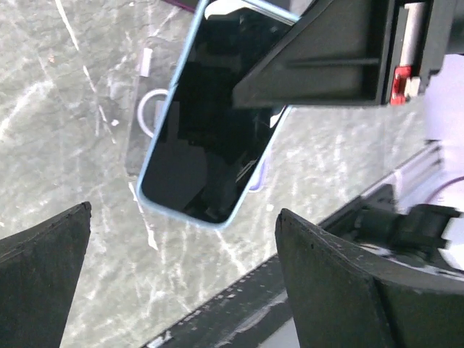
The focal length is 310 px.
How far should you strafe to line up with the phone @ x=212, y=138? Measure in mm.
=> Right 17 millimetres.
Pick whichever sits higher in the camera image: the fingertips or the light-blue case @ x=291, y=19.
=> The light-blue case @ x=291, y=19.
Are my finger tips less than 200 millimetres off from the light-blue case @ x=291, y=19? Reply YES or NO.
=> YES.
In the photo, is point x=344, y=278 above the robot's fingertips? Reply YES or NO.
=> NO.
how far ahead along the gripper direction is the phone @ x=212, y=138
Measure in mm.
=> Approx. 69 millimetres.
